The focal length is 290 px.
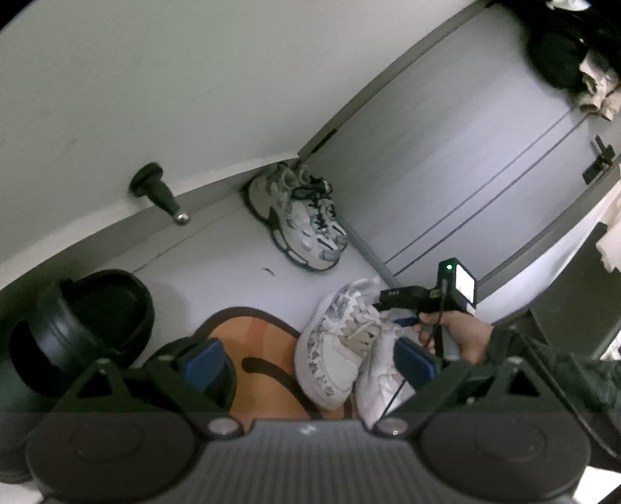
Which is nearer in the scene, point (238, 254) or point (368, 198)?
point (238, 254)

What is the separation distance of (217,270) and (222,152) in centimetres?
18.7

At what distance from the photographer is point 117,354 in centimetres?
17.2

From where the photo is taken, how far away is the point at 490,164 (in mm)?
723

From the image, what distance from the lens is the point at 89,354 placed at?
14.8cm

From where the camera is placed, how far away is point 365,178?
0.859 meters

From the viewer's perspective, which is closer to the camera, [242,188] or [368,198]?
[242,188]

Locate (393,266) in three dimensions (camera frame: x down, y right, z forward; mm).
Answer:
(-26, 290, 953)

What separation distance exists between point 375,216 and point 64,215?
33.47 inches

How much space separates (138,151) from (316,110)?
0.504 m

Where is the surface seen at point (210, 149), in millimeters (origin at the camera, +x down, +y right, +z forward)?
(-173, -134, 358)

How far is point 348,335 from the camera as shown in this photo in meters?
0.440

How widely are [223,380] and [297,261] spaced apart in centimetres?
38.1

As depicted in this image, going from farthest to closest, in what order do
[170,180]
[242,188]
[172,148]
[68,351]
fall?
[242,188]
[170,180]
[172,148]
[68,351]

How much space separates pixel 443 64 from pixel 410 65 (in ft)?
0.355

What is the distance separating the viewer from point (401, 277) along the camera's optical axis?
96.0 centimetres

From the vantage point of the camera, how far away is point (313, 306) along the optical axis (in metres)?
0.572

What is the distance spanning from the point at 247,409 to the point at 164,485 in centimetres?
32.2

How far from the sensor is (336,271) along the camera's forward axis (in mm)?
733

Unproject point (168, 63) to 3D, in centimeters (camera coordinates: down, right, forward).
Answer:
(-15.6, -10.4, 15.3)

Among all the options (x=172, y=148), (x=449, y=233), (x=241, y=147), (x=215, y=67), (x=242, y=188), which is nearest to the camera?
(x=215, y=67)

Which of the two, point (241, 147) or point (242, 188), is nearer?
point (241, 147)

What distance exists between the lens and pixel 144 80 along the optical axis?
149mm
